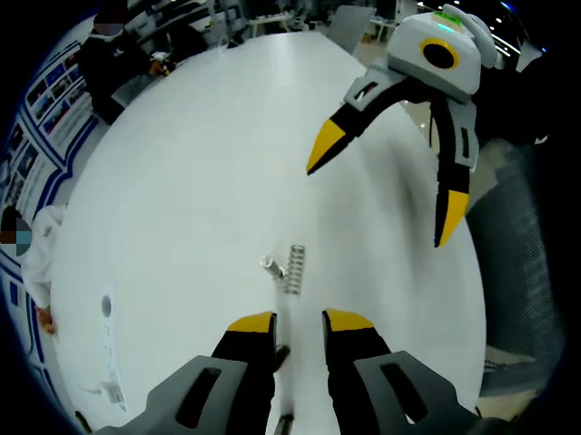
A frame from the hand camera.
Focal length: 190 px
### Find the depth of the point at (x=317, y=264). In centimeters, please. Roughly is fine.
20 cm

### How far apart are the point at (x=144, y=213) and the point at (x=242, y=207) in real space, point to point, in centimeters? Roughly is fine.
19 cm

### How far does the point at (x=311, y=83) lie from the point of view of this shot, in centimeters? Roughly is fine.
38 cm

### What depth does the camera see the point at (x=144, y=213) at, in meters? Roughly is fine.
0.26 m

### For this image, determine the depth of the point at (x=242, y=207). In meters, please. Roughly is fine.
0.24 m

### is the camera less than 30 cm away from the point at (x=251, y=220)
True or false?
True

